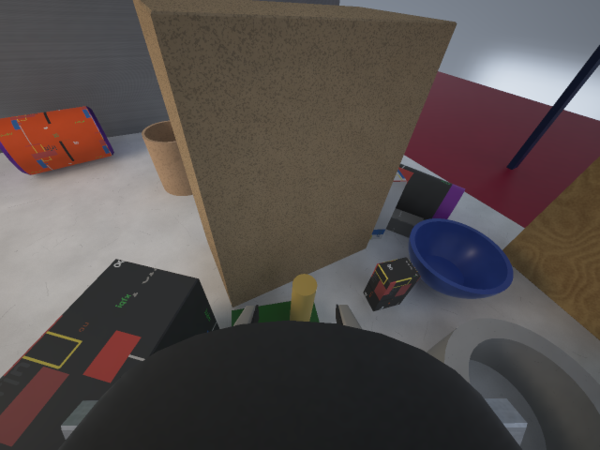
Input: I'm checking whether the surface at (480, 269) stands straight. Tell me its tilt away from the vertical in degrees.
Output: 33°.
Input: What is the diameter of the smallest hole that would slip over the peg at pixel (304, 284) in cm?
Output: 1.7 cm.
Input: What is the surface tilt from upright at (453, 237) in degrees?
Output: 26°.
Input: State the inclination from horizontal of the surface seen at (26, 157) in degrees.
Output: 89°.
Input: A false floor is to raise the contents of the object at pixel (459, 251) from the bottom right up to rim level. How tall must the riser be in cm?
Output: 3.7 cm.
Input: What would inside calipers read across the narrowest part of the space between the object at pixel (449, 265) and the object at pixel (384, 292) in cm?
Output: 1.9 cm.
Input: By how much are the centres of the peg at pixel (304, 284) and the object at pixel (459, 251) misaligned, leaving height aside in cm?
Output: 17.3 cm.
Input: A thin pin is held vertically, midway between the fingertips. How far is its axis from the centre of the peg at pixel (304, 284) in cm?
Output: 4.5 cm.
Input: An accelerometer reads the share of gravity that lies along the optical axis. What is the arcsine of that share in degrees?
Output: 45°.
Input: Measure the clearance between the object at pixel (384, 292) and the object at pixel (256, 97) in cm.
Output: 4.5 cm.
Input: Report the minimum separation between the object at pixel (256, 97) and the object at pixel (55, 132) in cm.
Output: 24.1 cm.
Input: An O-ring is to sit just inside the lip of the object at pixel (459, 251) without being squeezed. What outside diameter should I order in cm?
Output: 8.7 cm.
